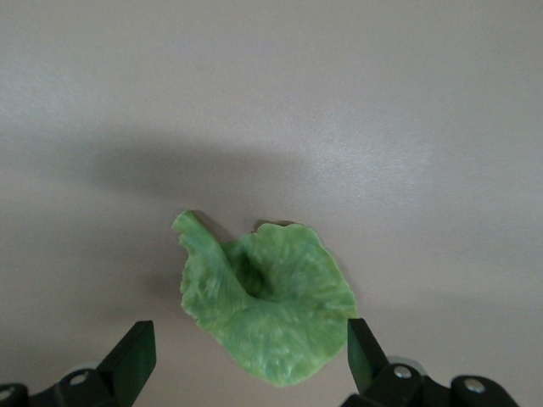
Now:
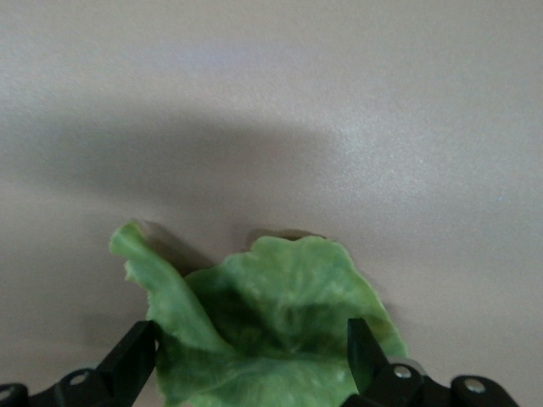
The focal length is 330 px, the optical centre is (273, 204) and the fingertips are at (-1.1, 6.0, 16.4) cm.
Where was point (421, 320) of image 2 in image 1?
[364, 278]
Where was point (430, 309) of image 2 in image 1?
[370, 271]
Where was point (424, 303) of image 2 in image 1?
[366, 267]
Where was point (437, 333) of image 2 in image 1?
[375, 287]
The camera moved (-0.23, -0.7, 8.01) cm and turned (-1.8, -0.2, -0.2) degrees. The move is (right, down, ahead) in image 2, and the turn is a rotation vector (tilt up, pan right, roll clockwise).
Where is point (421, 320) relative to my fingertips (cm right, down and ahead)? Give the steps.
In image 1: (364, 278)
Lens distortion: small
Without the rotation = (364, 278) rotated by (1.8, 0.2, 0.2) degrees = (364, 268)
Disparity in x = 364 − 421 = -57 px
Pixels from centre = 364 − 273 = 91 px
Depth = (focal length × move right − pixels from centre × move ahead) / disparity = (330 × (-0.23) − 91 × 8.01) / (-57) = (-75.9 − 728.91) / (-57) = -804.81 / (-57) = 14.1 cm
Right of the camera = (x − centre x) × depth / focal length = (421 − 273) × 14.1 / 330 = 6.3 cm
Down from the camera = (y − centre y) × depth / focal length = (320 − 204) × 14.1 / 330 = 5.0 cm
Offset = (right, down, depth) − fingertips = (6.3, 5.0, 14.1) − (-1.1, 6.0, 16.4) = (7.4, -1.0, -2.3) cm
Would closing now pinch that exact spot? no
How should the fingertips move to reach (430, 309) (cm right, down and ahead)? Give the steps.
In image 1: (370, 271)
Lens distortion: small
Without the rotation = (370, 271) rotated by (1.8, 0.2, 0.2) degrees = (370, 261)
Disparity in x = 370 − 430 = -60 px
Pixels from centre = 370 − 273 = 97 px
Depth = (focal length × move right − pixels from centre × move ahead) / disparity = (330 × (-0.23) − 97 × 8.01) / (-60) = (-75.9 − 776.97) / (-60) = -852.87 / (-60) = 14.2 cm
Right of the camera = (x − centre x) × depth / focal length = (430 − 273) × 14.2 / 330 = 6.8 cm
Down from the camera = (y − centre y) × depth / focal length = (309 − 204) × 14.2 / 330 = 4.5 cm
Offset = (right, down, depth) − fingertips = (6.8, 4.5, 14.2) − (-1.1, 6.0, 16.4) = (7.9, -1.5, -2.2) cm
Would closing now pinch that exact spot? no
